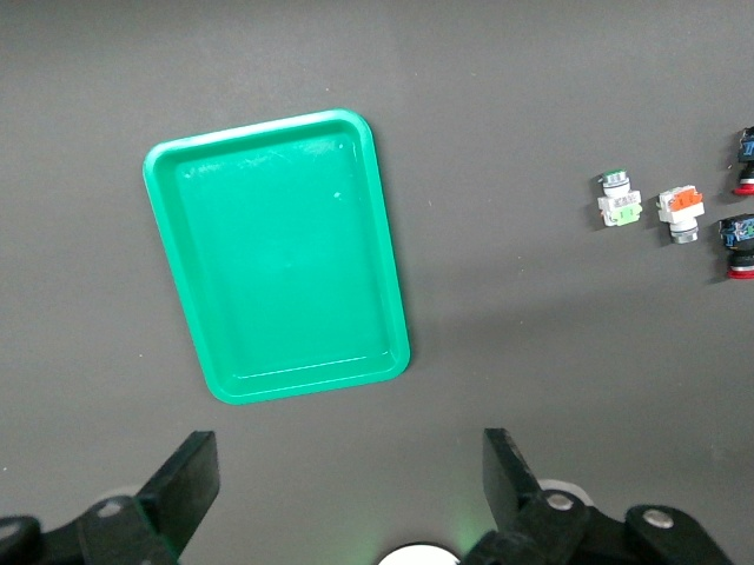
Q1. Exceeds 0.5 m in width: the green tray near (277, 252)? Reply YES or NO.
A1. NO.

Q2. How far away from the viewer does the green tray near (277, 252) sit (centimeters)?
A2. Around 56.7 cm.

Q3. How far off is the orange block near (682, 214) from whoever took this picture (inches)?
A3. Around 20.8 in.

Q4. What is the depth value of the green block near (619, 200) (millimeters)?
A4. Around 527 mm.

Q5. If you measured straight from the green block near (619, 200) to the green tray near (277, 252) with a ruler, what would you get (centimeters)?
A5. Around 41.1 cm.

